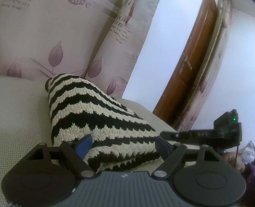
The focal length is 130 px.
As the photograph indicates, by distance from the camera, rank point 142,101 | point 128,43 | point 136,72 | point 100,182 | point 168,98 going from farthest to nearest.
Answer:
point 168,98, point 142,101, point 136,72, point 128,43, point 100,182

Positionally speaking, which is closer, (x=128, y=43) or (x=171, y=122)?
(x=128, y=43)

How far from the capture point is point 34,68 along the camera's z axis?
0.322 metres

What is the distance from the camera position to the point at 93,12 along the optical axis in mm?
350

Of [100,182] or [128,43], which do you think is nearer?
[100,182]

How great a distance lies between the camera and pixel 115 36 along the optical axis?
40.8 centimetres

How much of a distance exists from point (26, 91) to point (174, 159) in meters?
0.357

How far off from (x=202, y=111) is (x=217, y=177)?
161.6 centimetres

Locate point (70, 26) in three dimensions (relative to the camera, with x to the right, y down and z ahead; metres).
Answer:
(-0.193, -0.265, 0.330)

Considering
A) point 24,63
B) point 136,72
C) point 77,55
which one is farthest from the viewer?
point 136,72

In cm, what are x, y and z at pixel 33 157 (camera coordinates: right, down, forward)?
(-6.8, 3.8, 6.4)

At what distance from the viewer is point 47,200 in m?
0.032

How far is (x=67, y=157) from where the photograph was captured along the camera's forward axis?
0.071 m

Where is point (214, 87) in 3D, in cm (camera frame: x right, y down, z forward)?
(109.5, -21.1, 127.3)

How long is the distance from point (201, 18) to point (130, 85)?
937 millimetres

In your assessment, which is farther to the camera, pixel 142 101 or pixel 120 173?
pixel 142 101

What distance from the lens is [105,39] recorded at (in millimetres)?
411

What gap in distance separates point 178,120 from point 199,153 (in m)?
1.243

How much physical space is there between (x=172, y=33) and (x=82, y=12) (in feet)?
1.903

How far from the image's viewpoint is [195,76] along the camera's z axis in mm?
1153

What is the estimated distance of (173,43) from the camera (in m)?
0.716

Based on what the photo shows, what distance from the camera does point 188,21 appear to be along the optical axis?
0.703m

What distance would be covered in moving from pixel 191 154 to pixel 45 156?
0.351 ft
